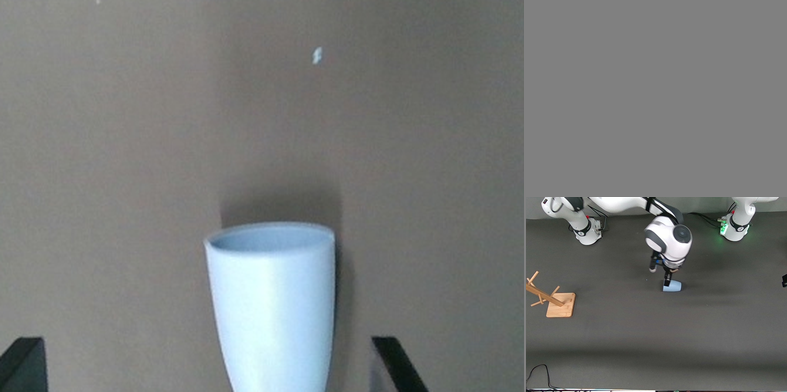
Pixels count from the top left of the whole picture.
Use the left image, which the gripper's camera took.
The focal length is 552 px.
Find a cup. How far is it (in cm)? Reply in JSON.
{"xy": [271, 317], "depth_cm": 31.6}
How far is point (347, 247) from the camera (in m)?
0.38
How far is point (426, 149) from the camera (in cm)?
37.7
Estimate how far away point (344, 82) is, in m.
0.38
